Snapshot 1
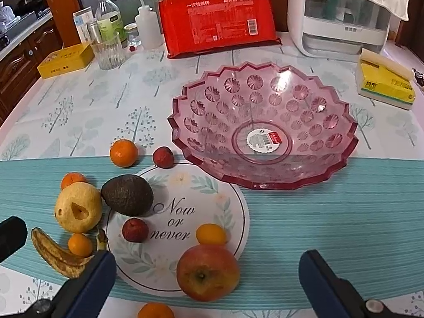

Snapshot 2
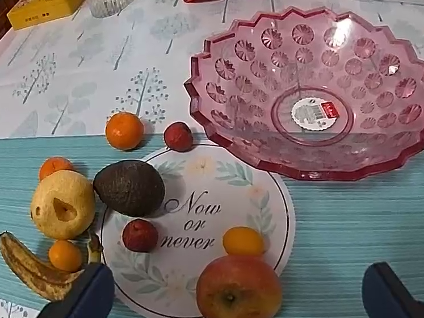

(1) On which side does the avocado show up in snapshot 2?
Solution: left
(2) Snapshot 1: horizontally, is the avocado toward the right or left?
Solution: left
